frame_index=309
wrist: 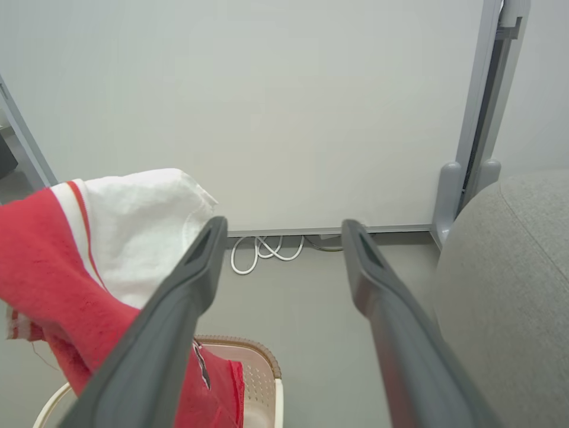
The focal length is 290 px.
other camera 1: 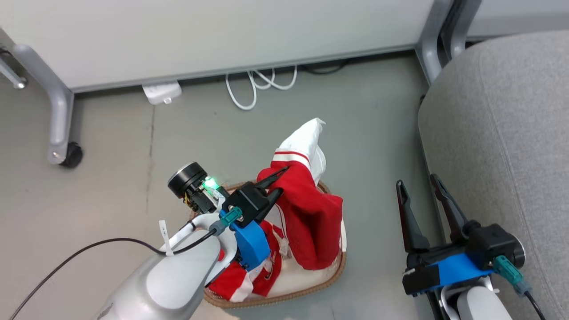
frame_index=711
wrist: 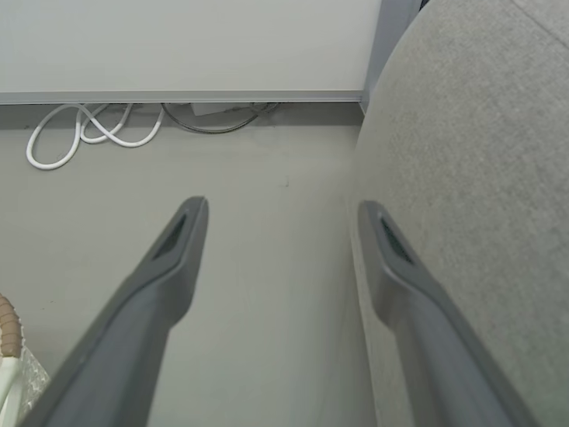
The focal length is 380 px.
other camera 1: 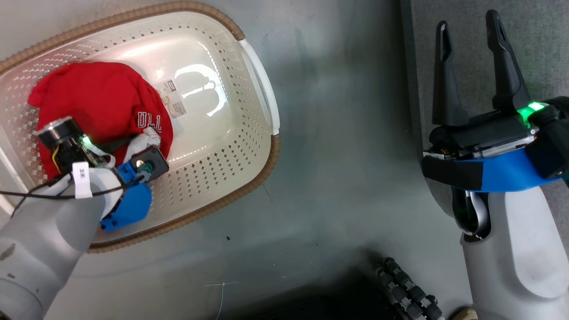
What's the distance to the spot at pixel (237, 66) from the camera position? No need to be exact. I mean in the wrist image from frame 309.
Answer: approximately 546 millimeters
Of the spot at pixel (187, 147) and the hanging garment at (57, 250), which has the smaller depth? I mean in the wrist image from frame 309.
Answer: the hanging garment at (57, 250)
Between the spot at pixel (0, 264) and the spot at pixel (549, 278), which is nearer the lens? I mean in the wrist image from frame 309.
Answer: the spot at pixel (0, 264)
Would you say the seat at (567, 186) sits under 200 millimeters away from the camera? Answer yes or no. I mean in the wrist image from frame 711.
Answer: yes
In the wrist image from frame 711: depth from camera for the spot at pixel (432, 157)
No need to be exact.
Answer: approximately 186 millimeters
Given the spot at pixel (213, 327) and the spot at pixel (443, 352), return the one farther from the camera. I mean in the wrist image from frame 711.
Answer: the spot at pixel (213, 327)
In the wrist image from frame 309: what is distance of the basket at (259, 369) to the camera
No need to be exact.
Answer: approximately 414 millimeters
